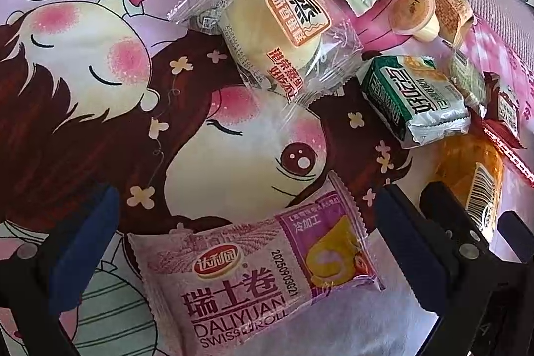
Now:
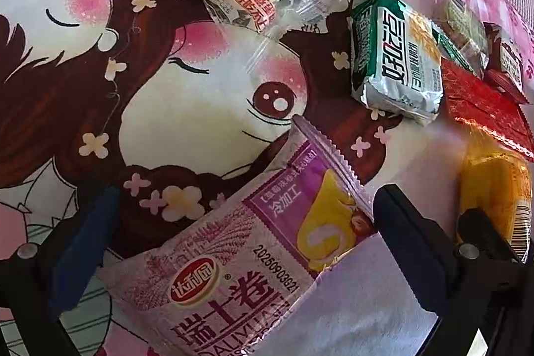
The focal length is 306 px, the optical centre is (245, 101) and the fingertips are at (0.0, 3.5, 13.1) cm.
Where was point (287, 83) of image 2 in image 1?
[310, 143]
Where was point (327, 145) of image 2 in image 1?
[345, 192]
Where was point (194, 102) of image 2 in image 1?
[229, 161]
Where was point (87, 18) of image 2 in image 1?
[129, 78]
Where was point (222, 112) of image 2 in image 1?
[254, 170]
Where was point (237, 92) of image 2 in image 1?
[267, 152]
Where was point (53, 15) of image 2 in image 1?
[97, 72]
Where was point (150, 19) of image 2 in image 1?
[188, 81]
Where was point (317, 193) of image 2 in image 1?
[332, 227]
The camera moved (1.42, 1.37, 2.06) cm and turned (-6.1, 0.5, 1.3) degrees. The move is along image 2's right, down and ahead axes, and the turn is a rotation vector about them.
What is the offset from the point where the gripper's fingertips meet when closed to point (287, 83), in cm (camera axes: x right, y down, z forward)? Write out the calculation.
Same point in image 1: (310, 143)
Lens distortion: small
Corrected for the turn = (310, 143) rotated by (6.1, -0.5, -1.3) degrees = (307, 109)
Parallax in y = 109 - 83 = 26 px
Pixels from centre = 109 - 101 = 8 px
Depth = (focal length * move down - pixels from centre * move ahead) / parallax = (306 * 1.37 - 8 * 2.06) / 26 = (419.22 - 16.48) / 26 = 402.74 / 26 = 15.5 cm
Right of the camera = (x - centre x) * depth / focal length = (287 - 245) * 15.5 / 306 = 2.1 cm
Down from the camera = (y - centre y) * depth / focal length = (83 - 101) * 15.5 / 306 = -0.9 cm
From the fingertips = (right, down, depth) - fingertips = (2.1, -0.9, 15.5) - (0.0, 3.5, 13.1) = (2.1, -4.4, 2.4) cm
Between the fingers? no
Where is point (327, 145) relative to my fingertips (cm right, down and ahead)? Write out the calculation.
Same point in image 1: (345, 192)
Lens distortion: too large to triangulate
Depth by eye ≈ 11.2 cm
Right of the camera = (x - centre x) * depth / focal length = (327 - 245) * 11.2 / 306 = 3.0 cm
Down from the camera = (y - centre y) * depth / focal length = (145 - 101) * 11.2 / 306 = 1.6 cm
From the fingertips = (right, down, depth) - fingertips = (3.0, 1.6, 11.2) - (0.0, 3.5, 13.1) = (3.0, -1.9, -1.9) cm
Between the fingers? no
